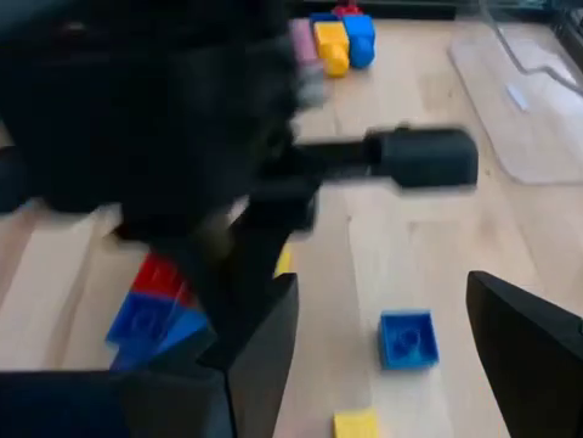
After going 20 cm forward, am I still short of the blue block at (408, 342)? (yes/no)
no

To grab the red block at (160, 281), do I steer left or right?
left

In this wrist-cam shot, is the blue block at (408, 342) on the left or the right side of the fingers?
right

